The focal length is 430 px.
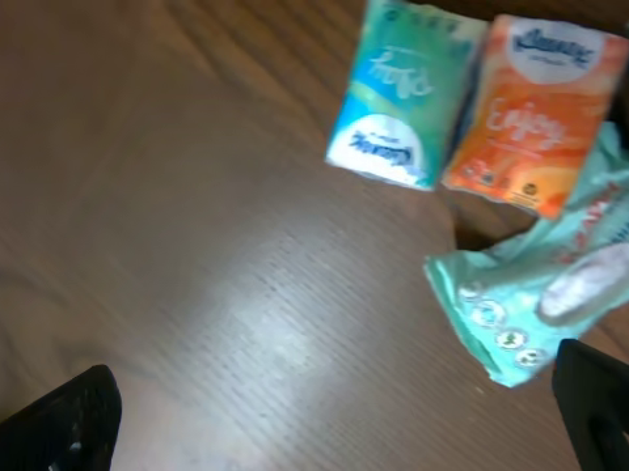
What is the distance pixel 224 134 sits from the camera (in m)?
0.235

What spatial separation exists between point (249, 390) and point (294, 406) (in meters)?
0.029

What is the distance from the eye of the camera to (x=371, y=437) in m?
0.247

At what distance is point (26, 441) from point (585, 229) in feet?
0.629

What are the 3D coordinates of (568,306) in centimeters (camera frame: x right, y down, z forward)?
(10.4, 2.9, 17.1)

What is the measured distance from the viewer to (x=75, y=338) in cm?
29.1

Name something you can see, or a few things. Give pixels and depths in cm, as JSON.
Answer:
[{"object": "twin tissue pack", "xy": [471, 111], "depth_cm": 17.4}, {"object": "teal wipes pack", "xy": [589, 274], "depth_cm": 16.7}]

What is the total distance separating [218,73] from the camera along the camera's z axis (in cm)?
23.0

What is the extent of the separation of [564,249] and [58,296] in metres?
0.301

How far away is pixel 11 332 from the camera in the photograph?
0.305 m

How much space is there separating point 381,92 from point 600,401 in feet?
0.455

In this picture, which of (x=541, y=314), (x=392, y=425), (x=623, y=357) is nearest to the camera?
(x=541, y=314)

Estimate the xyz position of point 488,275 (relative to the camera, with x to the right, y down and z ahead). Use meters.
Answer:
(0.078, 0.018, 0.190)

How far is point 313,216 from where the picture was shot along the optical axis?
0.757 ft

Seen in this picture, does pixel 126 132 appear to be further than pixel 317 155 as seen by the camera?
Yes

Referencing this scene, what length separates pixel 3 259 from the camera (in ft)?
0.965

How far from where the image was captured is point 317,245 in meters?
0.233

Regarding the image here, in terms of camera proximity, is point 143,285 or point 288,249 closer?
point 288,249
